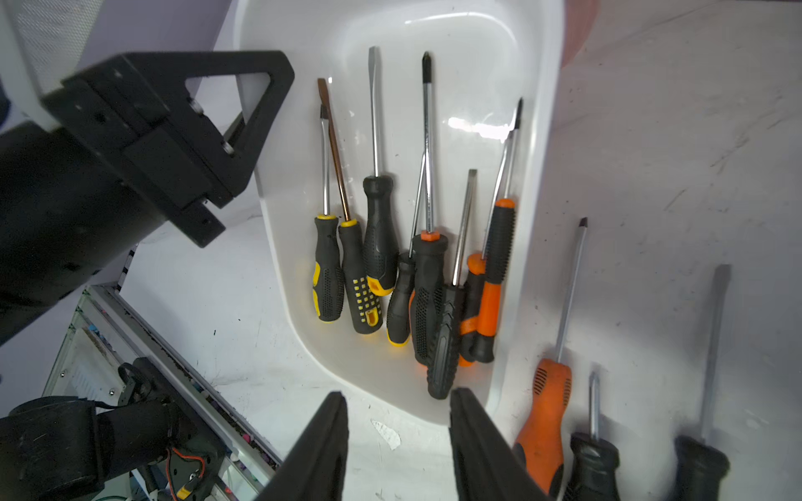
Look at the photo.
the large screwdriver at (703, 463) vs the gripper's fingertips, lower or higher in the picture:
Lower.
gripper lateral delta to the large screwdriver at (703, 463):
16.7 cm to the right.
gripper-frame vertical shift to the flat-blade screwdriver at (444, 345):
5.0 cm down.
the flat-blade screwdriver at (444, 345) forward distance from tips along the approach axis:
7.7 cm.
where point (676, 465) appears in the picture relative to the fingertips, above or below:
Below.
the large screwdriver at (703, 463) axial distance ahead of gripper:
2.7 cm.
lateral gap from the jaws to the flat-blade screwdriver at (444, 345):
3.0 cm to the right.
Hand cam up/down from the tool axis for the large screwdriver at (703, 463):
Down.
